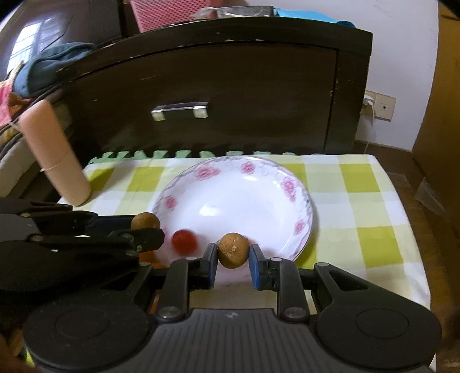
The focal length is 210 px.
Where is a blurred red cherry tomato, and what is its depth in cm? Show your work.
Position in the image: (184, 242)
Endpoints: (170, 243), (198, 243)
Span in pixels = 198 − 170 = 28 px
Actual span ≈ 3.0 cm
Distance from the camera = focal length × actual span / span in pixels = 210 × 3.0 / 28 = 22.5 cm
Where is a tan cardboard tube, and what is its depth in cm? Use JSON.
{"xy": [54, 160], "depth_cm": 23.3}
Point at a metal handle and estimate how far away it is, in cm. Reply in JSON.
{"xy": [180, 110], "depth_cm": 29.8}
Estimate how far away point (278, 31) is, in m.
0.203
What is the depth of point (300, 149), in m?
0.331
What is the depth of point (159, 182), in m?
0.326
